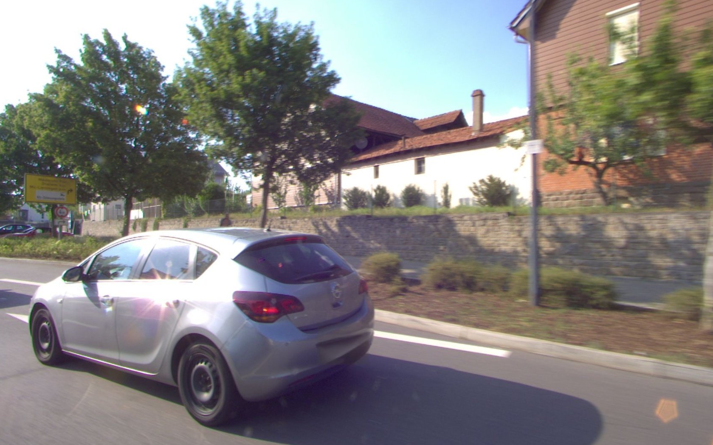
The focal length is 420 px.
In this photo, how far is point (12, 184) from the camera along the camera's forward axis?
22.0m

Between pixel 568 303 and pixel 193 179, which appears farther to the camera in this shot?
pixel 193 179

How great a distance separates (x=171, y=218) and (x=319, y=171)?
84.2 ft

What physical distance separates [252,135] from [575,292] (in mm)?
7276

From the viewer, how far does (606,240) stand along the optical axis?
1105 centimetres

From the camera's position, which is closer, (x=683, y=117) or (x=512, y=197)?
(x=683, y=117)

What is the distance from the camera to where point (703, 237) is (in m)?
9.63

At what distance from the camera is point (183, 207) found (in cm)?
3620

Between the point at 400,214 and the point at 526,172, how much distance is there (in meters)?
5.05

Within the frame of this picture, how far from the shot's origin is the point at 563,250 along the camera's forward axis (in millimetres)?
11785

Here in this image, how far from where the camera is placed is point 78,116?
15855mm

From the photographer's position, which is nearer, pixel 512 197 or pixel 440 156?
pixel 512 197

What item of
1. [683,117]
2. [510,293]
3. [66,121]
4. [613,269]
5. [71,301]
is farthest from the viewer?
[66,121]

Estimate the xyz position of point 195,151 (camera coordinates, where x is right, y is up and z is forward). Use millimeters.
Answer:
(-6704, 2843, 17415)

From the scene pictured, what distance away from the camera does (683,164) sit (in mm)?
12319

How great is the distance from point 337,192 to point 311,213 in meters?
1.92

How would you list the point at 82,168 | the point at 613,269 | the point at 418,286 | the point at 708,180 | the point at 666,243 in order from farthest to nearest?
1. the point at 82,168
2. the point at 708,180
3. the point at 613,269
4. the point at 666,243
5. the point at 418,286

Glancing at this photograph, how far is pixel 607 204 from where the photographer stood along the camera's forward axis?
13.0 metres

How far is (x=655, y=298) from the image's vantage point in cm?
775

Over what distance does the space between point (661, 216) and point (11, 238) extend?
1151 inches

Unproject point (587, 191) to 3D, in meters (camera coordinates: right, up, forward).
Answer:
(7.82, 1.00, 14.15)

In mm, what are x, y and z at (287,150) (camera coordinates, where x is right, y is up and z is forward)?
(-1975, 1971, 11938)

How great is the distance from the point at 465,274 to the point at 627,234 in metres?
5.56
